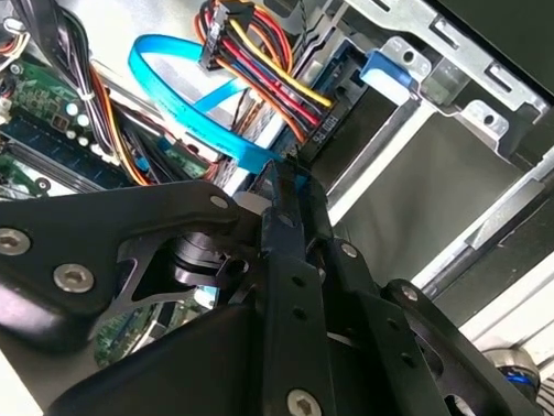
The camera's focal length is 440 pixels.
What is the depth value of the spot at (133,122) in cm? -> 25
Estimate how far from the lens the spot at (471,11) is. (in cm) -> 12
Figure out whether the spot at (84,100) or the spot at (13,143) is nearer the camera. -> spot at (84,100)
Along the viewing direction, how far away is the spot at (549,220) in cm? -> 15
